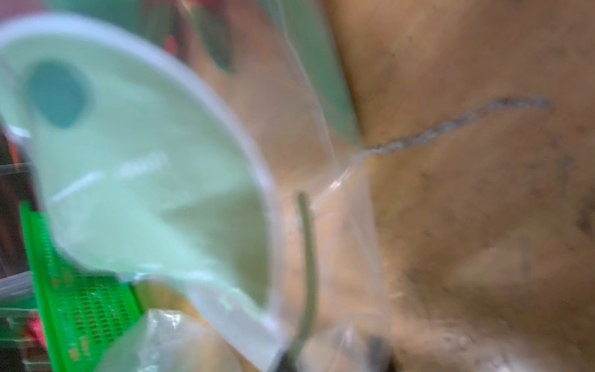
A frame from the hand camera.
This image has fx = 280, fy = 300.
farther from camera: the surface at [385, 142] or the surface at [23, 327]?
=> The surface at [23, 327]
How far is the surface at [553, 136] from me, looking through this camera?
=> 2.6 inches
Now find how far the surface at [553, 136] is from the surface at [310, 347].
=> 4.3 inches
